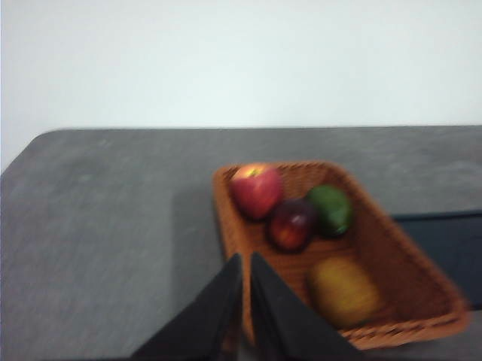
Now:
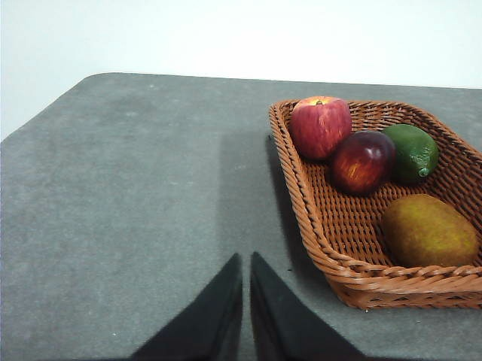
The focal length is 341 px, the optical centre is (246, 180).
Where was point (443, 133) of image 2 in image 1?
[356, 194]
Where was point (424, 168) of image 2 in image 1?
[340, 227]
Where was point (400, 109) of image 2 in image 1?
[323, 168]
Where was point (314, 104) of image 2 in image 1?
[249, 175]
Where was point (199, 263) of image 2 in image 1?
hidden
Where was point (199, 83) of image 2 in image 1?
[149, 135]
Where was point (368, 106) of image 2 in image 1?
[297, 167]
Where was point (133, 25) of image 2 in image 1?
[82, 85]
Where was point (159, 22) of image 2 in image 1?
[107, 82]
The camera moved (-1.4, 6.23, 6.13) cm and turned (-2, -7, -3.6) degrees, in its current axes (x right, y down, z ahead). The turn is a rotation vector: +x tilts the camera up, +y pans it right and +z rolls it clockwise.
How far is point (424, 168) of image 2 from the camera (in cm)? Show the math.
In image 1: (340, 227)
Lens distortion: small
Without the rotation = (340, 227) rotated by (2, 7, 3.6) degrees = (383, 224)
Parallax in y = 224 - 168 = 56 px
Pixels from centre = 224 - 180 = 44 px
Depth = (focal length · move down - pixels from centre · move ahead) / parallax = (341 · 6.23 - 44 · 6.13) / 56 = (2124.43 - 269.72) / 56 = 1854.71 / 56 = 33.1 cm
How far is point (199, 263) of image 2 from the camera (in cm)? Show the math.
In image 1: hidden, so can't triangulate
Depth by eye ≈ 27.3 cm
